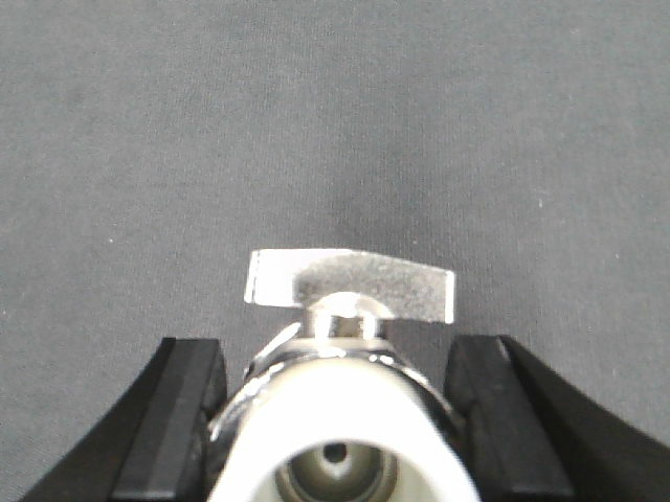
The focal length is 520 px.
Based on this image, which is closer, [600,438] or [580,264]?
[600,438]

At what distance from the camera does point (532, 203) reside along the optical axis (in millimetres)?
308

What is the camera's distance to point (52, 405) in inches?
11.80

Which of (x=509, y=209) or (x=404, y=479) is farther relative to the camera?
(x=509, y=209)

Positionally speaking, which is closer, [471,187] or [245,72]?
[471,187]

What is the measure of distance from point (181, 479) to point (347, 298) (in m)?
0.061

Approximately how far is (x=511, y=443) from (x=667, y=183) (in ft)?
0.937

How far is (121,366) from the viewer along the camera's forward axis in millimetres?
303

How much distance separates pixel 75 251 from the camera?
334 mm

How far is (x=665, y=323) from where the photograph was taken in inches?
10.87

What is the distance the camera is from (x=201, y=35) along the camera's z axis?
0.388m

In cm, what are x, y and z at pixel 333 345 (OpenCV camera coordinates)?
(0.0, 2.4, 10.9)

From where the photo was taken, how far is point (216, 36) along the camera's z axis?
38.6cm

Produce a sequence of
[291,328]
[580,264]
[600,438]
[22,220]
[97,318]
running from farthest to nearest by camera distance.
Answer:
[22,220] > [97,318] > [580,264] > [291,328] > [600,438]

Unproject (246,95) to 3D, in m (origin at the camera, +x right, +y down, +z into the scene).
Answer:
(-0.062, -0.097, 0.364)

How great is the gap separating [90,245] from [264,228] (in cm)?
11.3

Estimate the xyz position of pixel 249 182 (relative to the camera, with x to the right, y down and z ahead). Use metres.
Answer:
(-0.055, -0.034, 0.339)

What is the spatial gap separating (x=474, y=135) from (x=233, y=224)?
16.3 centimetres

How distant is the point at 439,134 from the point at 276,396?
274mm

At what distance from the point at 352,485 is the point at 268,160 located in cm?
25.9

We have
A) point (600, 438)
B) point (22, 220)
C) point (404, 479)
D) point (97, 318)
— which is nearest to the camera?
point (600, 438)

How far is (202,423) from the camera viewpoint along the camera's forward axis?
0.088 meters

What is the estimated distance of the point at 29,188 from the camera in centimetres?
35.6
